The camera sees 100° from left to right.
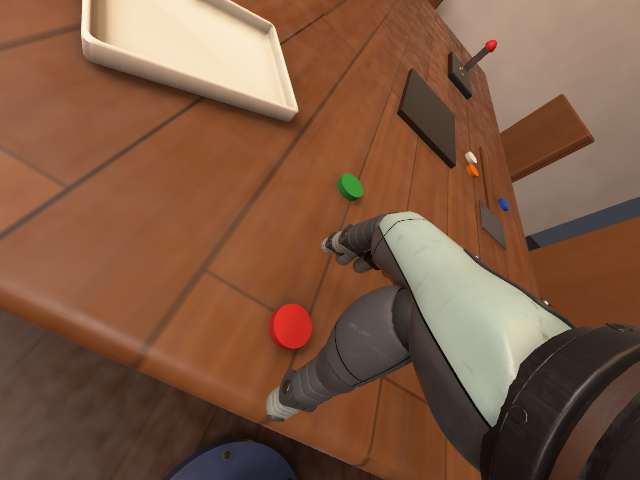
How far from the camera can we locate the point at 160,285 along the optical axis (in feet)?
0.614

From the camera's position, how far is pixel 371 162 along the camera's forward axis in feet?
1.371

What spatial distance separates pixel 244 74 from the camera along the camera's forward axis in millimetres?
318

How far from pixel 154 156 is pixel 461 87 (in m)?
1.097

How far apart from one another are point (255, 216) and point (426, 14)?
4.884 feet

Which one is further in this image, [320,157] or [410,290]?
[320,157]

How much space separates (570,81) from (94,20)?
2.561m

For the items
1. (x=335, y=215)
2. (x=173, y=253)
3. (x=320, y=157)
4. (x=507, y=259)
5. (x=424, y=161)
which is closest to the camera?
(x=173, y=253)

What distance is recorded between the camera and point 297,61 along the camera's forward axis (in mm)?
411

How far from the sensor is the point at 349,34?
0.578 metres

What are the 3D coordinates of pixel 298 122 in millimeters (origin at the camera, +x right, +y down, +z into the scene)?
(-28, -155, 351)

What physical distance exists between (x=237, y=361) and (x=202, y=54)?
1.033ft

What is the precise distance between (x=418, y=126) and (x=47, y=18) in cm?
55.1

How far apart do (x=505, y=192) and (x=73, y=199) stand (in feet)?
3.112

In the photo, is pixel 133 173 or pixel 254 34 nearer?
pixel 133 173

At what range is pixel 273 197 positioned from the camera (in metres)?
0.277

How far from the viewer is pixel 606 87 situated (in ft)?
5.698

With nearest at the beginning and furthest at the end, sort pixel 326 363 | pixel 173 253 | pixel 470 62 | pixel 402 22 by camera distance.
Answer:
1. pixel 326 363
2. pixel 173 253
3. pixel 402 22
4. pixel 470 62

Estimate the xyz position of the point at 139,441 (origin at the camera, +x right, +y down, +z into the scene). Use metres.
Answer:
(-0.459, 0.512, 0.678)

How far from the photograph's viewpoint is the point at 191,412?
760mm

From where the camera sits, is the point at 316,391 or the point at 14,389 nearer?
the point at 316,391

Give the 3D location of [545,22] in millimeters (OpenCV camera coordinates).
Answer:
(1362, -1314, 1609)

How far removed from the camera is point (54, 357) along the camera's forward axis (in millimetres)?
651
